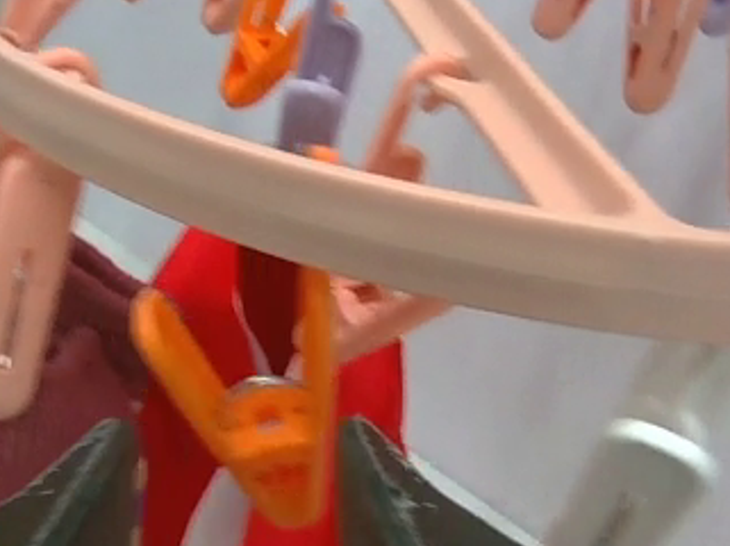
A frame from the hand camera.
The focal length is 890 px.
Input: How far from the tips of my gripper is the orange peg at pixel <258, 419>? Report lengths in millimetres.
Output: 16 millimeters
